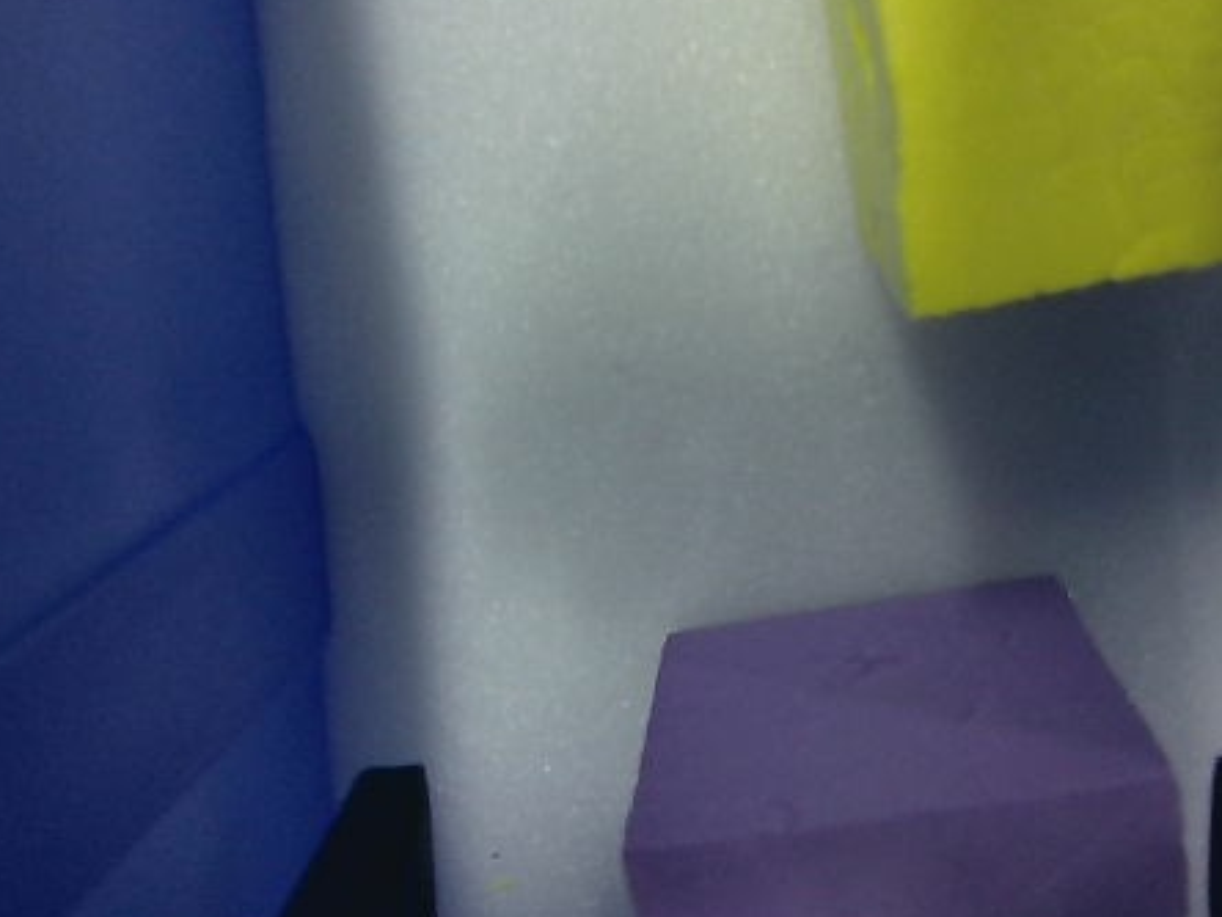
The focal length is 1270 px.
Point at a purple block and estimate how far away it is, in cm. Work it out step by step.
Position in the image: (904, 794)
Endpoints: (639, 786), (1173, 786)
Size in pixels = 1173 - 639 = 534 px
Real size ~ 5.9 cm
Depth = focal length * real size / size in pixels = 1270 * 5.9 / 534 = 14.0 cm
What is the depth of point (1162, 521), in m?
0.186
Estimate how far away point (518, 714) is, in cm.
19.7
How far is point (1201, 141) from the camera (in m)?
0.118
